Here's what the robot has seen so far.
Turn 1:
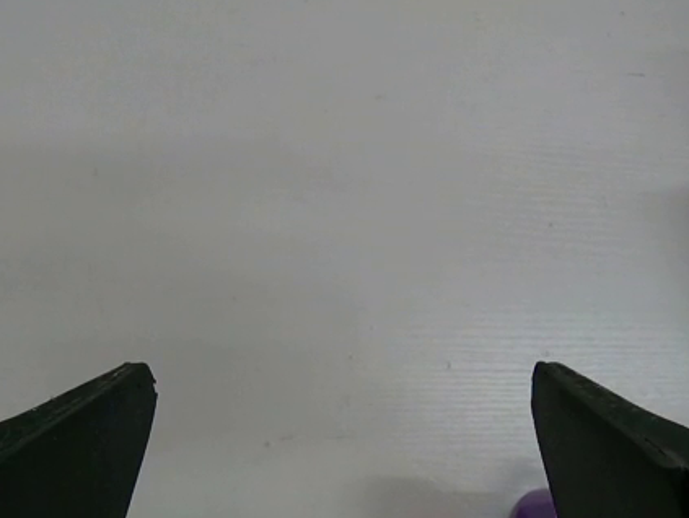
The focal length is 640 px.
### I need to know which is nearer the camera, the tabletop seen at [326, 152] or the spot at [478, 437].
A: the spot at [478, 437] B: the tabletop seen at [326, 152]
A

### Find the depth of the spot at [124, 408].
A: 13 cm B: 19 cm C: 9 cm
A

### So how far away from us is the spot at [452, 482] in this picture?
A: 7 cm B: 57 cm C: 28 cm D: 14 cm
C

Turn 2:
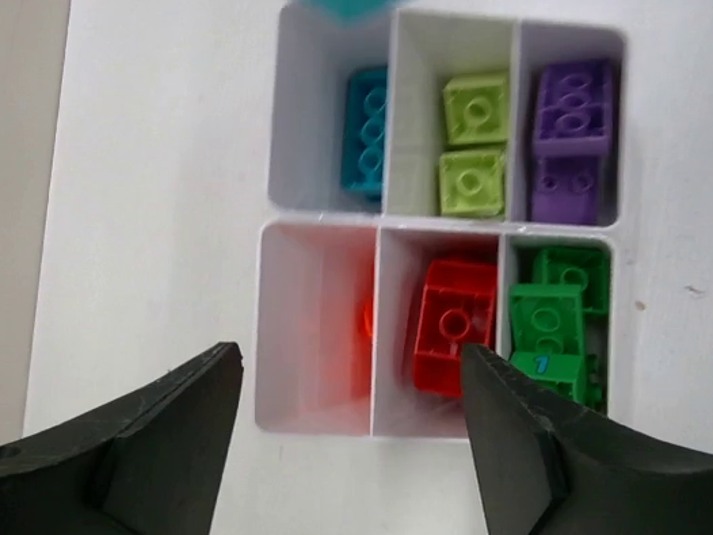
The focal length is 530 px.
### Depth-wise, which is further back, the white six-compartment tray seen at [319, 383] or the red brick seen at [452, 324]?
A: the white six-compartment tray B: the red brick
A

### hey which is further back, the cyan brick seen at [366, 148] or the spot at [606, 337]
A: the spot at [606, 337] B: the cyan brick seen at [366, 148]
B

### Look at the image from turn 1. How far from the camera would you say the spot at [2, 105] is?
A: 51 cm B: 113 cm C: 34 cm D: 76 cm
C

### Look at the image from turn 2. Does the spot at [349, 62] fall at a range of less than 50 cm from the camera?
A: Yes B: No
A

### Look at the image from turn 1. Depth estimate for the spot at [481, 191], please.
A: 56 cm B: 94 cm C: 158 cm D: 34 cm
D

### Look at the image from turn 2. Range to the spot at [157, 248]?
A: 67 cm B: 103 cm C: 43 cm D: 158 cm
C

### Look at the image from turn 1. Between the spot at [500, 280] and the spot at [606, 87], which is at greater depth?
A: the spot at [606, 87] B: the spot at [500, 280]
A

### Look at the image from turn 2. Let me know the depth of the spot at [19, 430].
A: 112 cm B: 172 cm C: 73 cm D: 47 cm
D

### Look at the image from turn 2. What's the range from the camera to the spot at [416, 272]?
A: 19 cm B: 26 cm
B

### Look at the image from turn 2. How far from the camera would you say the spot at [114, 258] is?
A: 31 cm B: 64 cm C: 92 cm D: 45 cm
D

